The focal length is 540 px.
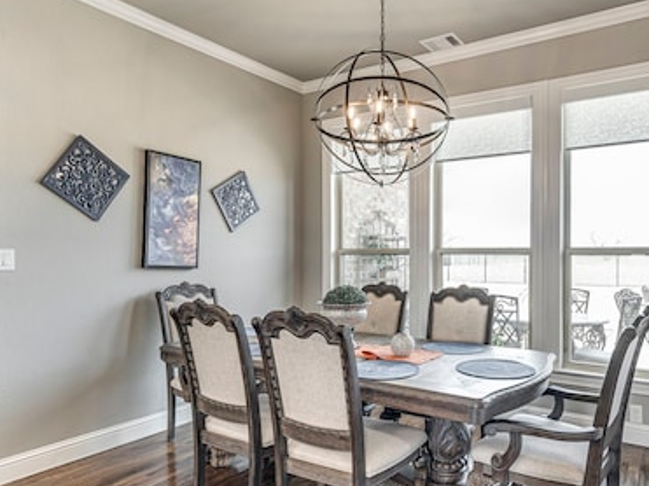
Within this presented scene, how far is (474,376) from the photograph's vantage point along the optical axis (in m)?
2.34

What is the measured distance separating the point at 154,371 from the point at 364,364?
1964mm

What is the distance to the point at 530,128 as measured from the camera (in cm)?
386

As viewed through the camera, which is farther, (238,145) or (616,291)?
(238,145)

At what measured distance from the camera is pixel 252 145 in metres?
4.74

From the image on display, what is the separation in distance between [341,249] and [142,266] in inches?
72.0

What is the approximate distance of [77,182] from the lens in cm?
356

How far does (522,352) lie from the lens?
2.82 meters

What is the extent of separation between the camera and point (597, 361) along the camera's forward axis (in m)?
3.54

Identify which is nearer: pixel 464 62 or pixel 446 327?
pixel 446 327

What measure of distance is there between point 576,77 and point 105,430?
13.0ft

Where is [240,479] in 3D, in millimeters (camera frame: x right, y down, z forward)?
(-460, 1344, 3112)

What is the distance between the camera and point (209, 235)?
435cm

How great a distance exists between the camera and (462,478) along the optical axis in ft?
8.47

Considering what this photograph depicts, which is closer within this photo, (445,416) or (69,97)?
(445,416)

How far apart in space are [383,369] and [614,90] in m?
2.53

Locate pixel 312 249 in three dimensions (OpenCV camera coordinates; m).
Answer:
(-0.09, 0.06, 5.15)

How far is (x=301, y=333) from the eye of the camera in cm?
213

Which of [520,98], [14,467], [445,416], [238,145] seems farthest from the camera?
[238,145]

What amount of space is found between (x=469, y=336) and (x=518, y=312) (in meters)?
0.83

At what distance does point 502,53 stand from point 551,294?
1.86m

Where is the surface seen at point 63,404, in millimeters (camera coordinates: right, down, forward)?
(-1565, 992, 3508)

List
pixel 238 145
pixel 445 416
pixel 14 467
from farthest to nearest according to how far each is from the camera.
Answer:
pixel 238 145 > pixel 14 467 > pixel 445 416
